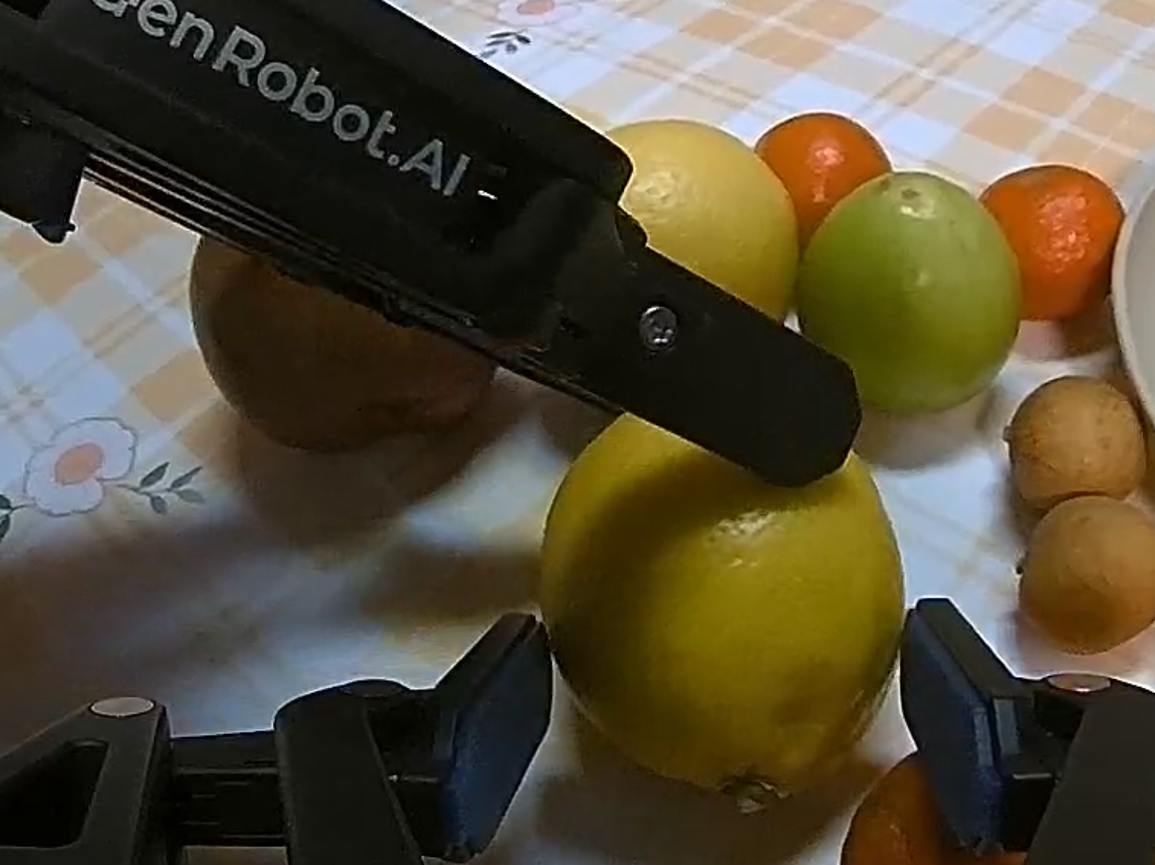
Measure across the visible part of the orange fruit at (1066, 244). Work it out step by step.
Physical size ≈ 3.3 cm
Edge pixels: (1038, 166), (1089, 307)
Size in pixels = √((1089 - 1038)² + (307 - 166)²) = 150 px
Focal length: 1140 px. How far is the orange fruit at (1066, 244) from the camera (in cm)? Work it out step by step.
Distance = focal length × physical size / size in pixels = 1140 × 3.3 / 150 = 25.1 cm
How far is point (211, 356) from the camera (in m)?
0.207
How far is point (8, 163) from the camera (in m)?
0.100
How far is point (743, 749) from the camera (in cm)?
13.1
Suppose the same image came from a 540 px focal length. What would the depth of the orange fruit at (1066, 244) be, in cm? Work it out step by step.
Distance = focal length × physical size / size in pixels = 540 × 3.3 / 150 = 11.9 cm
